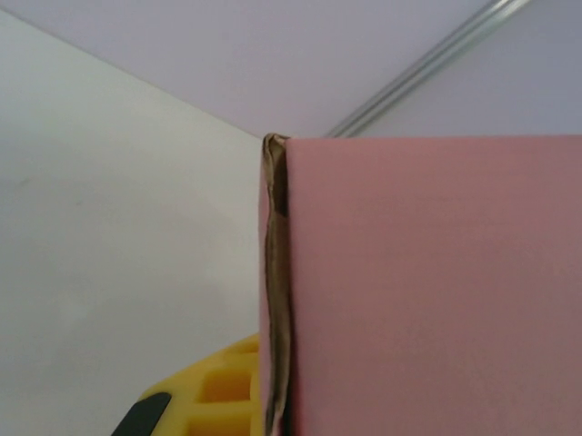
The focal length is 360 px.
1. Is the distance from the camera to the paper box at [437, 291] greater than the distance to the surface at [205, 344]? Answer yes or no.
No
